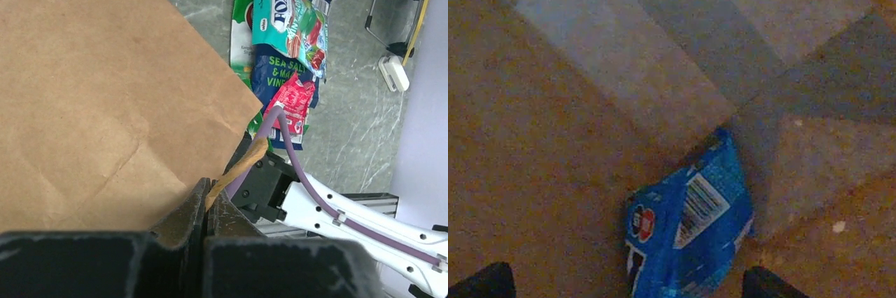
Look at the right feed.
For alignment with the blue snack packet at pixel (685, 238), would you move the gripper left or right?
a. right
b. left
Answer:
a
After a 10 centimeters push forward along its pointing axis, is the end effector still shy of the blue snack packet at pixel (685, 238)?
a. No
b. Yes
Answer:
a
